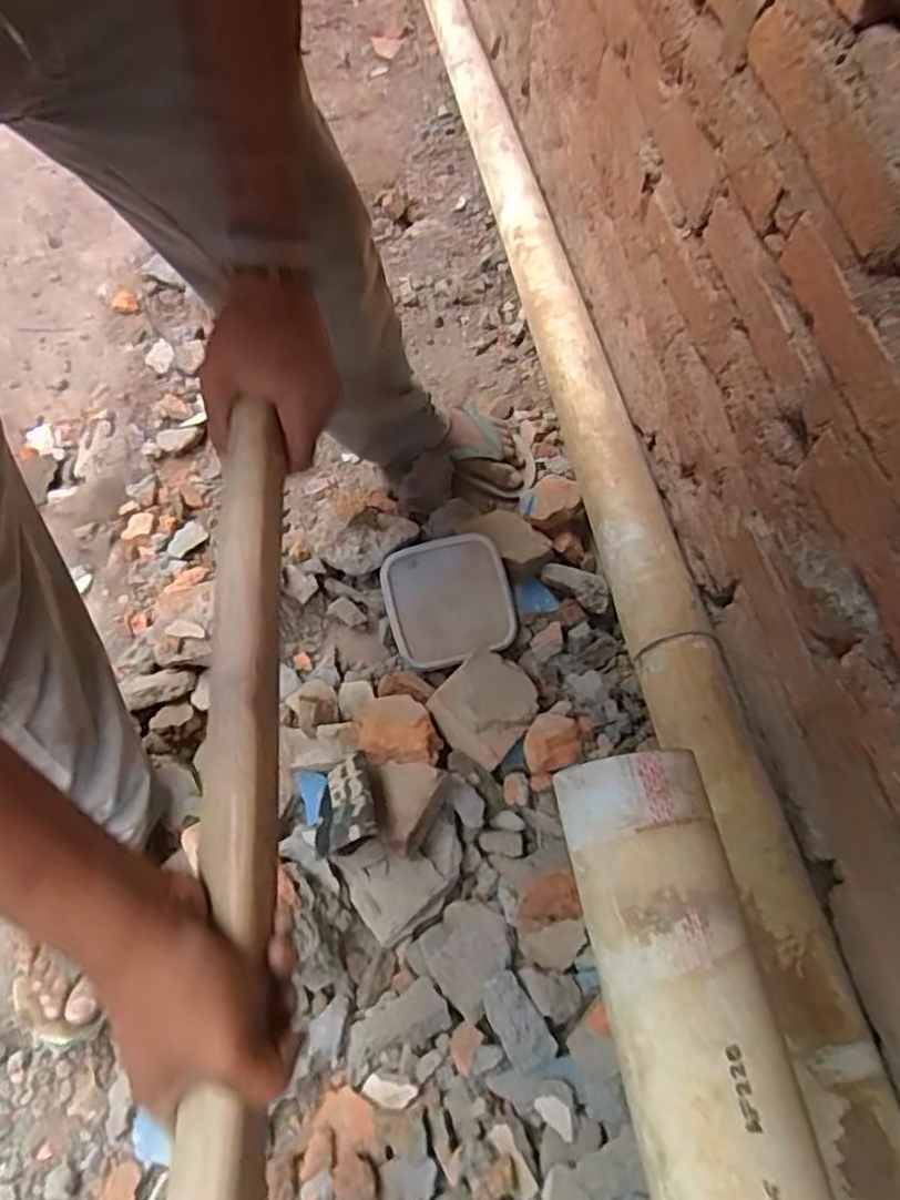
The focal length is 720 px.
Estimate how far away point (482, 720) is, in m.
0.789
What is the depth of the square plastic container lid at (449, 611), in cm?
88.9
